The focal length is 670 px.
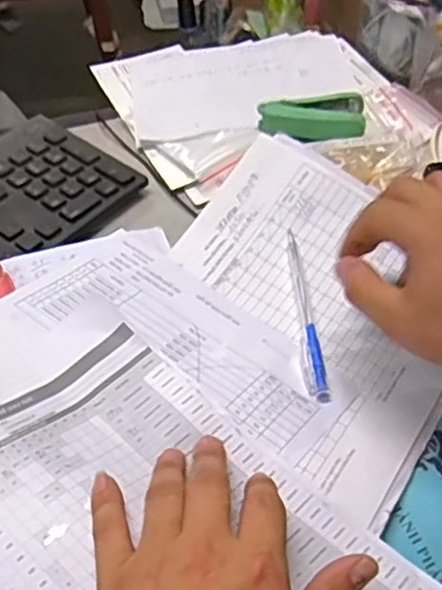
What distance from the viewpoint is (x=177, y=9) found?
2157 mm

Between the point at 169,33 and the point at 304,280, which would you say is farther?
the point at 169,33

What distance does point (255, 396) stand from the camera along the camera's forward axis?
39.5 cm

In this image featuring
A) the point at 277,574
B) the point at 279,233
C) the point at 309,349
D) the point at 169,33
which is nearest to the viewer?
the point at 277,574

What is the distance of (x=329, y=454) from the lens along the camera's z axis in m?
0.371

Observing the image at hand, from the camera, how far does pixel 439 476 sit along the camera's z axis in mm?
378

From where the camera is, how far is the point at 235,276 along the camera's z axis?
467 mm

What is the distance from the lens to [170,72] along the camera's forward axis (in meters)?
0.675

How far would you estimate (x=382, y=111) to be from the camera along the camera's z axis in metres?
0.606

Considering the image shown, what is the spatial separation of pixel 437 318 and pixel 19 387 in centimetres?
22.9

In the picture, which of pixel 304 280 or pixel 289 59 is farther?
pixel 289 59

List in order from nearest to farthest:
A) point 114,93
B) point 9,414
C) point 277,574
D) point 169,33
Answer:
1. point 277,574
2. point 9,414
3. point 114,93
4. point 169,33

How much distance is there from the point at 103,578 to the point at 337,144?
360mm

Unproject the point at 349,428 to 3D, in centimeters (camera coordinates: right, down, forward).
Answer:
(7.8, 8.0, 38.9)

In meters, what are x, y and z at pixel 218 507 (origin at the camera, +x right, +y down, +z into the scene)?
(-0.001, 0.098, 0.296)

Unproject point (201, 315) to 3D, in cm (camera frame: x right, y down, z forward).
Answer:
(-1.2, 1.5, 44.2)

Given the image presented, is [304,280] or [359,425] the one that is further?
[304,280]

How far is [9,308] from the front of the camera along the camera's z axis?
41.9 cm

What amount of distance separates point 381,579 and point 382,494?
5.3cm

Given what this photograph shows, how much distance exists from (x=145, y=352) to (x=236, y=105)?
31.0 centimetres

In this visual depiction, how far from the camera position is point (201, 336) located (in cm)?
42.8

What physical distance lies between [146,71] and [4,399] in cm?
41.5

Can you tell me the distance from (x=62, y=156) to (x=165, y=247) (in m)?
0.149
